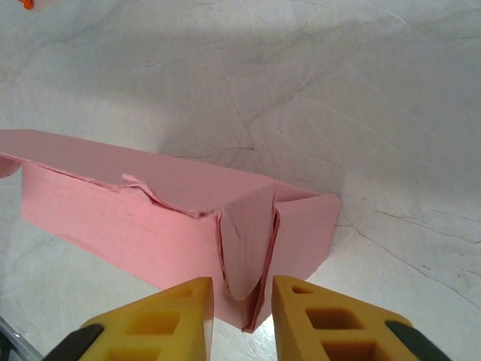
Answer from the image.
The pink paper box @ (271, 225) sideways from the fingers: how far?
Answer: 1.1 centimetres to the right
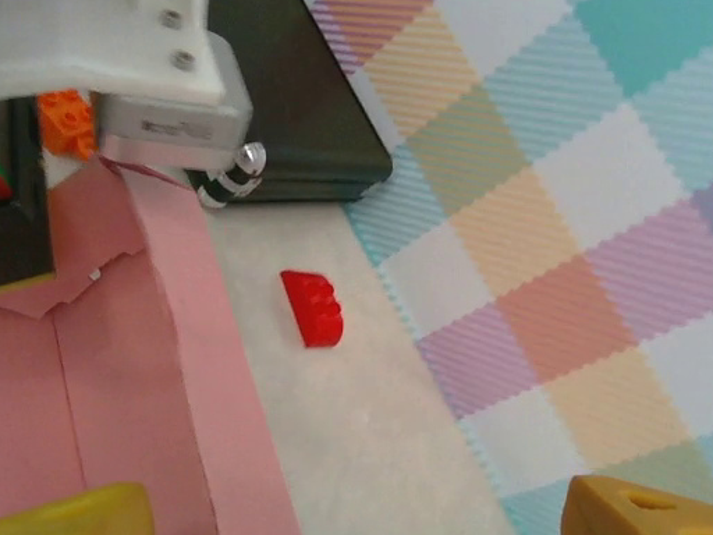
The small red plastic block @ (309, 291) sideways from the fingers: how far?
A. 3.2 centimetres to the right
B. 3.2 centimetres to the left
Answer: B
